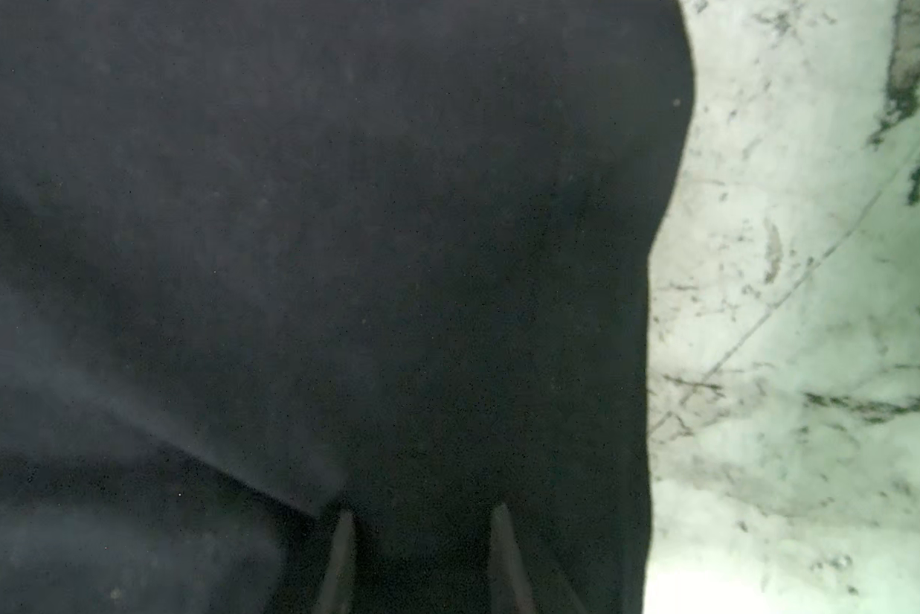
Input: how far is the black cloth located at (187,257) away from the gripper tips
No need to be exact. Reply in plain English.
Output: I estimate 3 in.
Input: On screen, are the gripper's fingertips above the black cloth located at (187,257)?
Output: No.
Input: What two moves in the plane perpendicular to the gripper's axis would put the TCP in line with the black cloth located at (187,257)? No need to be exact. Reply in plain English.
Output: Shift 2 in to the left and 2 in up.
